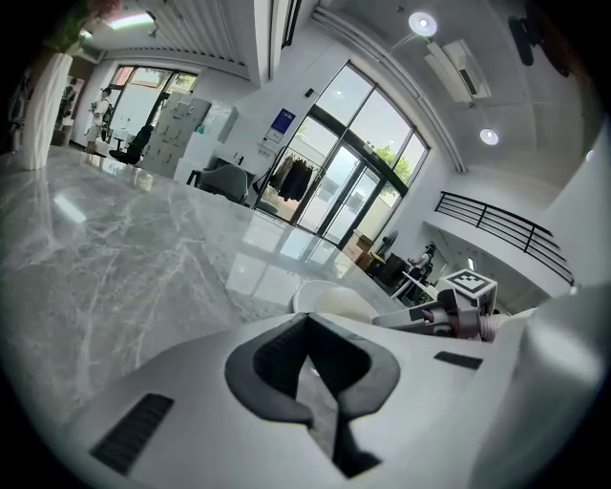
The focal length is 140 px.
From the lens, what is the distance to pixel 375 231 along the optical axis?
4000mm

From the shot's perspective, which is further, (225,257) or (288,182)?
(288,182)

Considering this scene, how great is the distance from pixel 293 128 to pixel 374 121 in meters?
2.149

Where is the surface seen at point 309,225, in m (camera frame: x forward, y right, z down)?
(3.562, 0.129, -0.456)

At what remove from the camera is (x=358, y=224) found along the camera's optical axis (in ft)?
12.379

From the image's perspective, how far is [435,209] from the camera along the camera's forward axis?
372.8cm

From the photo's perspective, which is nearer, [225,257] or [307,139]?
[225,257]

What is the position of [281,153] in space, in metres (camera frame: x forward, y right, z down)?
(2.539, -0.458, -1.781)

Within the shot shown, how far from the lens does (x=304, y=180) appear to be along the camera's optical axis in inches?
104.08

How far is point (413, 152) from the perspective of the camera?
322.0cm

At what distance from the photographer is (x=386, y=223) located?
393.2cm

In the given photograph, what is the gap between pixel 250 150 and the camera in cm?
238.6

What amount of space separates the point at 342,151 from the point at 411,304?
4918 millimetres

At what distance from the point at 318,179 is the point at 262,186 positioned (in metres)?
1.273

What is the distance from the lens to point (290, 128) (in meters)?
2.372

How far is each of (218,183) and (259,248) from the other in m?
1.244

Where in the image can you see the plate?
[329,301]
